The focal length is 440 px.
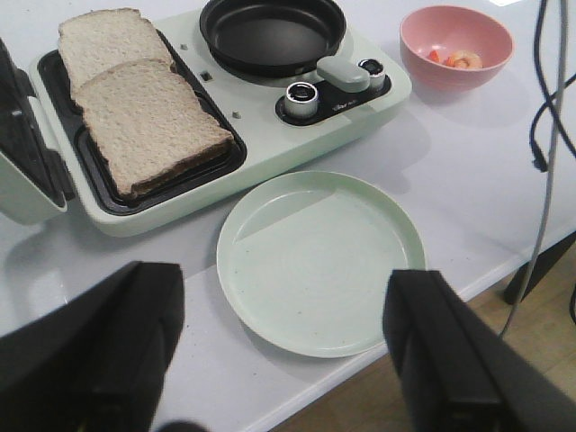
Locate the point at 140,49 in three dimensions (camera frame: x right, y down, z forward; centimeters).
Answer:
(-15.9, -15.8, 47.8)

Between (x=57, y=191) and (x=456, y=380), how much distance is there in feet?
1.074

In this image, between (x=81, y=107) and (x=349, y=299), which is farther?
(x=81, y=107)

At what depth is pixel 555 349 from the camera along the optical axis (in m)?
1.164

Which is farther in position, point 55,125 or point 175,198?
point 55,125

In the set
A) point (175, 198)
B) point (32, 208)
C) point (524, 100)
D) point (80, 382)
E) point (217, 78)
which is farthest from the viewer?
point (524, 100)

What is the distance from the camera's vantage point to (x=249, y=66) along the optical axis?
0.460 metres

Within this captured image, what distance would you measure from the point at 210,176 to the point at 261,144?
0.059m

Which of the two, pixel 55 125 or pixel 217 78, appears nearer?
pixel 55 125

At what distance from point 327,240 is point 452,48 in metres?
0.337

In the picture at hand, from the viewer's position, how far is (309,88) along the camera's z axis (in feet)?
1.413

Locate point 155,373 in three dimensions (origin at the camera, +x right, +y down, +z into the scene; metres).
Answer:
(-0.027, 0.036, 0.089)

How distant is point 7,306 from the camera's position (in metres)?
0.376

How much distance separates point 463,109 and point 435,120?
42mm

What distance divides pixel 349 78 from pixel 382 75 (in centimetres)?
6.2

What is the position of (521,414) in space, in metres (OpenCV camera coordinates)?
(0.034, 0.032, 0.065)

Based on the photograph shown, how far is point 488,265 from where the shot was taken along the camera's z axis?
41.0 centimetres

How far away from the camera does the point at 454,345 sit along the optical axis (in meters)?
0.082

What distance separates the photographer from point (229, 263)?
39.4 cm

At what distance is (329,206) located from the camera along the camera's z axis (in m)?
0.437

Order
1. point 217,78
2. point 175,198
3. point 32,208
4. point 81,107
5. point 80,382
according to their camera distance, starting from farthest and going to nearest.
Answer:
point 217,78 → point 81,107 → point 175,198 → point 32,208 → point 80,382

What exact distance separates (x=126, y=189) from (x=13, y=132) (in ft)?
0.293

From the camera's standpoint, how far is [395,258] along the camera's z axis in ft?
1.322
